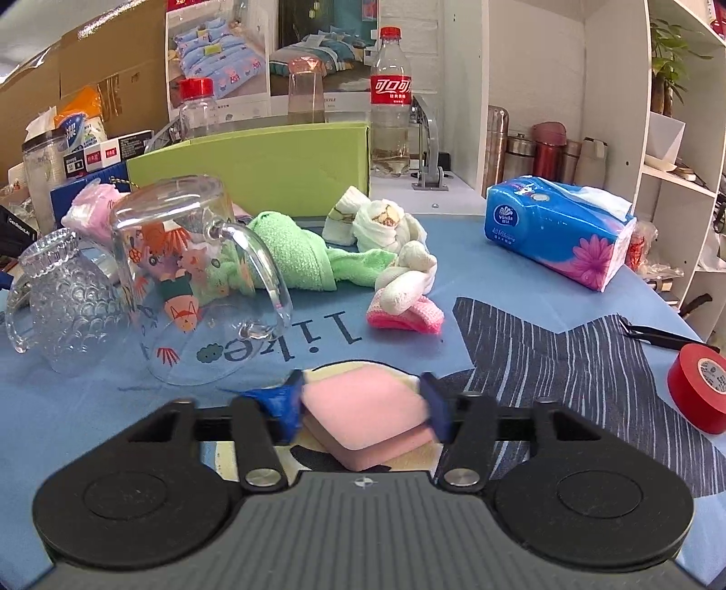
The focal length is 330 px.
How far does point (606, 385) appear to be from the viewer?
15.8 centimetres

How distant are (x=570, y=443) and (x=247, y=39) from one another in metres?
0.681

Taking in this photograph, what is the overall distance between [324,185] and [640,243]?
0.677 meters

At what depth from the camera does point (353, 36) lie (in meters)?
0.473

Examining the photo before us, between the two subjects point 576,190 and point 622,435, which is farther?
point 576,190

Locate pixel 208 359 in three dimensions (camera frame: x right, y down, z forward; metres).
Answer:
(-0.082, 0.033, 0.163)

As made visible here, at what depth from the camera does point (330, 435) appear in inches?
4.93

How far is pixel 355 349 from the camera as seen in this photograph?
0.193 m

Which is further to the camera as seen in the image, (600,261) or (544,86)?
(544,86)

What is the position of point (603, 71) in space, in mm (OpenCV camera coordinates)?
(475, -447, 433)

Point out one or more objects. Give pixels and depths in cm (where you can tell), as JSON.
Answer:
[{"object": "upturned glass mug", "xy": [190, 282]}, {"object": "pink sponge", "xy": [363, 415], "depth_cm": 13.2}]

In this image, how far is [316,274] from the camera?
0.226 meters

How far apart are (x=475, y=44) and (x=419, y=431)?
479 mm

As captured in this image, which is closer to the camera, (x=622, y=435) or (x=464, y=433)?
(x=464, y=433)

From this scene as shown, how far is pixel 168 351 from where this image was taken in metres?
0.154

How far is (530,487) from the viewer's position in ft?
0.161

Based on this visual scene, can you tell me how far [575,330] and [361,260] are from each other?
0.525ft

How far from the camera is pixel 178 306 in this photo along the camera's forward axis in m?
0.145
